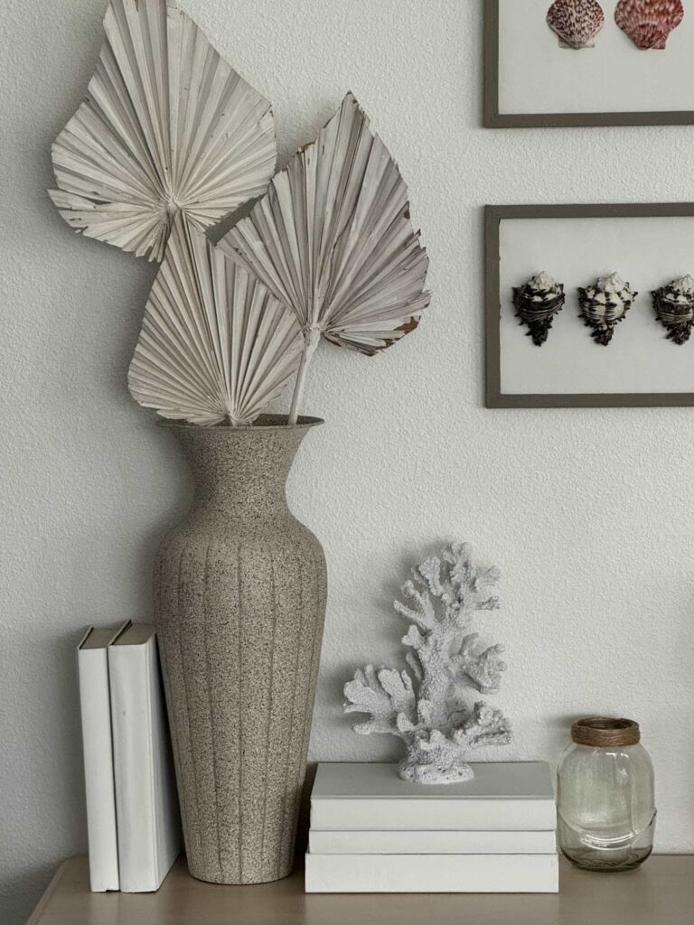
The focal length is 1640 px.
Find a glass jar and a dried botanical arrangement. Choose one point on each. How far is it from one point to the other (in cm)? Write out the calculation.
Glass jar: at (605, 797), depth ≈ 146.3 cm
Dried botanical arrangement: at (338, 243), depth ≈ 145.0 cm
Offset across the image ≈ 54.7 cm
Depth offset = 146.3 - 145.0 = 1.3 cm
Total distance = sqrt(offset across the image^2 + depth offset^2) = sqrt(54.7^2 + 1.3^2) = 54.7 cm
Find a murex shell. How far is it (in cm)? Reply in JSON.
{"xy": [539, 304], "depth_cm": 147.4}
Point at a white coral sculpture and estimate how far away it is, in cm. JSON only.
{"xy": [438, 672], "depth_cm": 148.1}
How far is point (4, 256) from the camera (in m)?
1.510
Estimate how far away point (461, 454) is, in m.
1.510
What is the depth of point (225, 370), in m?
1.434
